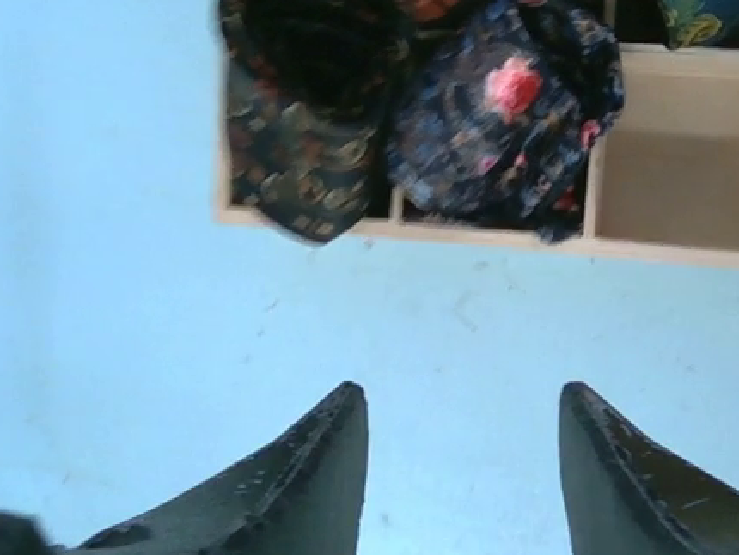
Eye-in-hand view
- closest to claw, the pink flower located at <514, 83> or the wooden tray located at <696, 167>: the pink flower
